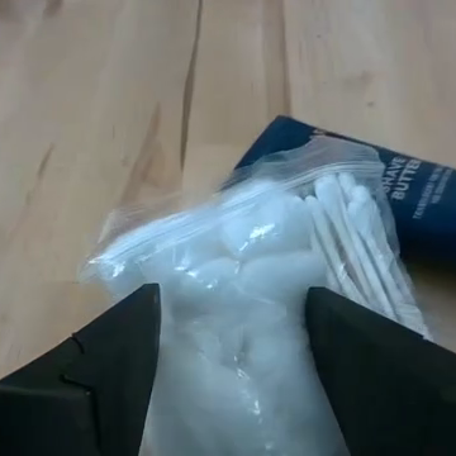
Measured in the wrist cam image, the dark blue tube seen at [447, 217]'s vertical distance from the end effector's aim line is 2 cm up.
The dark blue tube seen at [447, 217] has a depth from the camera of 12 cm.
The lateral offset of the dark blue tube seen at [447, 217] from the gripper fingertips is 6 cm right.
